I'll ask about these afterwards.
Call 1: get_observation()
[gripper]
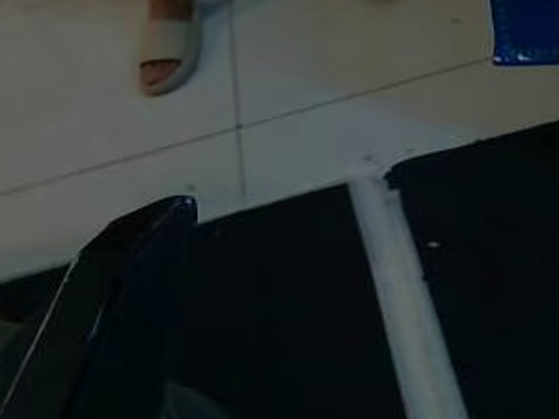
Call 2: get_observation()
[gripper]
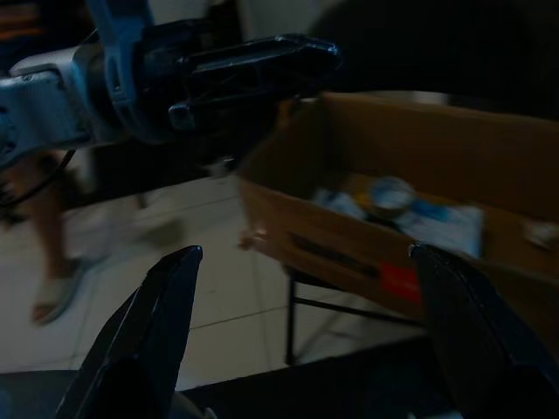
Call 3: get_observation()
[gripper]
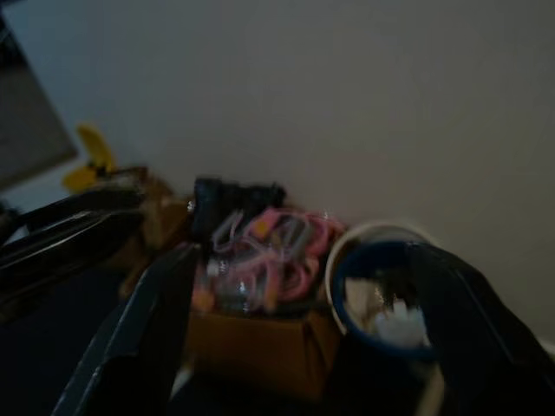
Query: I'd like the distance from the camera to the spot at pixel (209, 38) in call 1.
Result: 132.3 cm
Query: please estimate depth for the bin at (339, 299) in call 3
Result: 69.7 cm
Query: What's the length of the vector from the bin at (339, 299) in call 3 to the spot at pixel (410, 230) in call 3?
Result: 23.9 cm
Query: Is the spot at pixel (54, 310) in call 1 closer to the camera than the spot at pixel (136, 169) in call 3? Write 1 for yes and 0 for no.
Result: 1
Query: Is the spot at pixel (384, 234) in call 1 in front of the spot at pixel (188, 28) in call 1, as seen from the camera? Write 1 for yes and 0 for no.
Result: 1
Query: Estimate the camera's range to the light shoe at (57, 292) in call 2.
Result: 107.4 cm
